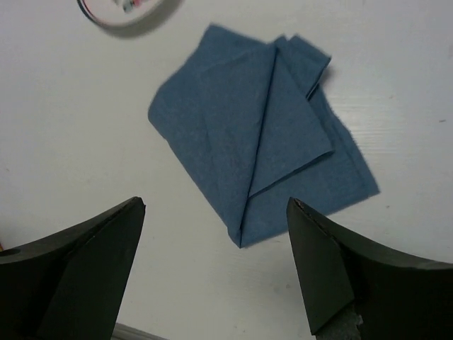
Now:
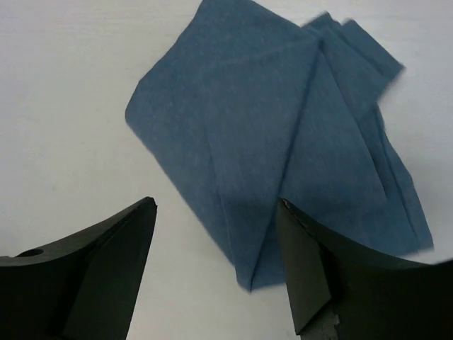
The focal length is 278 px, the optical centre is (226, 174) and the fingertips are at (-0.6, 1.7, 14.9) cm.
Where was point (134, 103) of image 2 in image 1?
[154, 103]
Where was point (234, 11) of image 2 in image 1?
[223, 39]
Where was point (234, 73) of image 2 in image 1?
[220, 70]
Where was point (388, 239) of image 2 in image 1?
[342, 183]
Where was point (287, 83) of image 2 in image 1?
[255, 74]
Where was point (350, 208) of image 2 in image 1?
[310, 161]
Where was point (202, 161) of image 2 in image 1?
[201, 137]
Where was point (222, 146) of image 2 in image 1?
[214, 121]
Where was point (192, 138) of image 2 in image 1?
[194, 120]
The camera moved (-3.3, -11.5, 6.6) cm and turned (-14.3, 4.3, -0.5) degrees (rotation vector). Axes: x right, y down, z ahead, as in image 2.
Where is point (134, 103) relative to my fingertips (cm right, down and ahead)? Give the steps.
In image 1: (154, 103)
Lens distortion: small
Without the rotation = (154, 103) rotated by (14.3, -4.3, 0.5) degrees = (123, 18)
Shift in y = 18 − 103 = -85 px
Pixels from centre = 18 − 174 = -156 px
Depth = (focal length × move down − pixels from centre × move ahead) / shift = (278 × (-11.5) − (-156) × 6.6) / (-85) = (-3197 − (-1029.6)) / (-85) = -2167.4 / (-85) = 25.5 cm
Right of the camera = (x − centre x) × depth / focal length = (134 − 226) × 25.5 / 278 = -8.4 cm
Down from the camera = (y − centre y) × depth / focal length = (103 − 174) × 25.5 / 278 = -6.5 cm
From the fingertips = (right, down, depth) − fingertips = (-8.4, -6.5, 25.5) − (-0.6, 1.7, 14.9) = (-7.8, -8.2, 10.6) cm
If I closed now, would that point be between the fingertips? no
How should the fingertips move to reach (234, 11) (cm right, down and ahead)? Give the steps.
In image 1: (223, 39)
Lens distortion: small
Without the rotation = (223, 39) rotated by (14.3, -4.3, 0.5) degrees = (201, -62)
Shift in y = -62 − 11 = -73 px
Pixels from centre = -62 − 174 = -236 px
Depth = (focal length × move down − pixels from centre × move ahead) / shift = (278 × (-11.5) − (-236) × 6.6) / (-73) = (-3197 − (-1557.6)) / (-73) = -1639.4 / (-73) = 22.5 cm
Right of the camera = (x − centre x) × depth / focal length = (234 − 226) × 22.5 / 278 = 0.6 cm
Down from the camera = (y − centre y) × depth / focal length = (11 − 174) × 22.5 / 278 = -13.2 cm
From the fingertips = (right, down, depth) − fingertips = (0.6, -13.2, 22.5) − (-0.6, 1.7, 14.9) = (1.2, -14.9, 7.6) cm
If I closed now, would that point be between the fingertips? no
